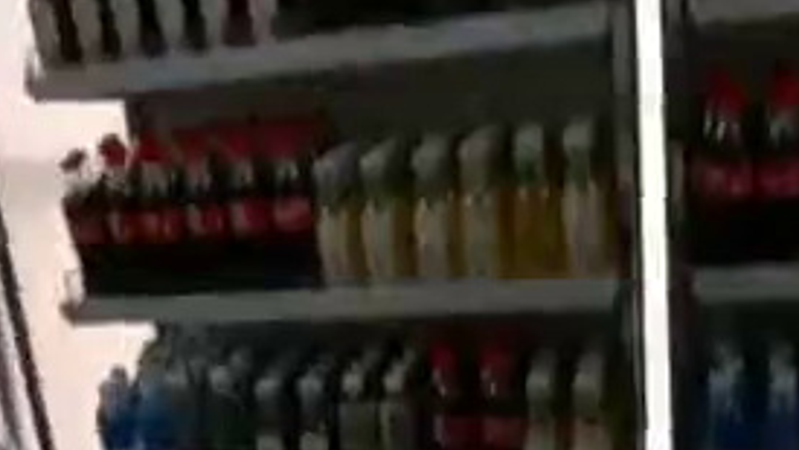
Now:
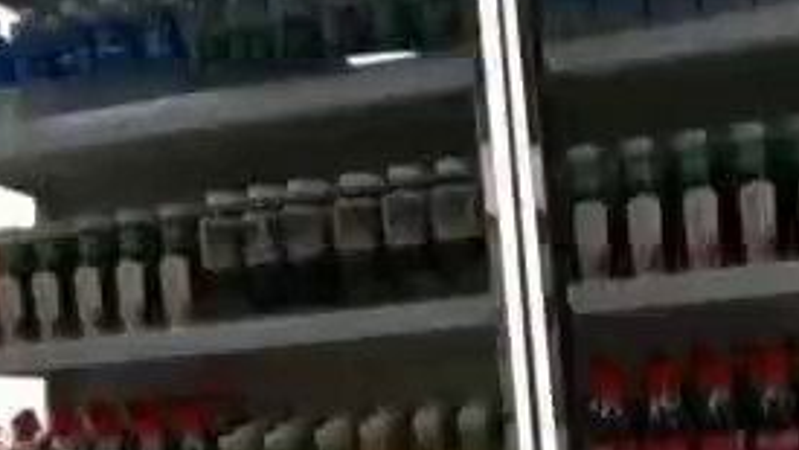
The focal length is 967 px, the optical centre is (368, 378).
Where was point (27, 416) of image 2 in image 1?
[114, 142]
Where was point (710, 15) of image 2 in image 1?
out of view
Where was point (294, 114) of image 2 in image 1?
out of view
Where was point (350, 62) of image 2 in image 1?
out of view
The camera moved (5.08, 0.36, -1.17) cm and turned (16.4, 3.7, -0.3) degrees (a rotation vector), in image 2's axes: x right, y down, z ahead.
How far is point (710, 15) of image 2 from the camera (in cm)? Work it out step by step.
In image 1: out of view, so can't triangulate
Depth: about 132.6 cm
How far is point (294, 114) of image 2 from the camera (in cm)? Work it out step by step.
In image 1: out of view, so can't triangulate
Depth: about 144.4 cm
